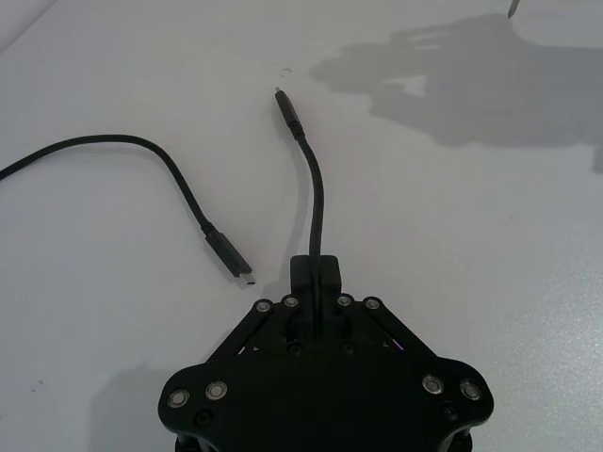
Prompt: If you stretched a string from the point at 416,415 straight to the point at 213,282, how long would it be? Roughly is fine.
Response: Straight line: 0.13 metres.

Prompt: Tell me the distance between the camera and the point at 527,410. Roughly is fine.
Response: About 0.15 metres.

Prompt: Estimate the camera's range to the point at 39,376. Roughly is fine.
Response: Approximately 0.19 metres.

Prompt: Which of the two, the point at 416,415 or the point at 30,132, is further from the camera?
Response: It's the point at 30,132.

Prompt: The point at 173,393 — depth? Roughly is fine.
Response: About 0.10 metres from the camera.

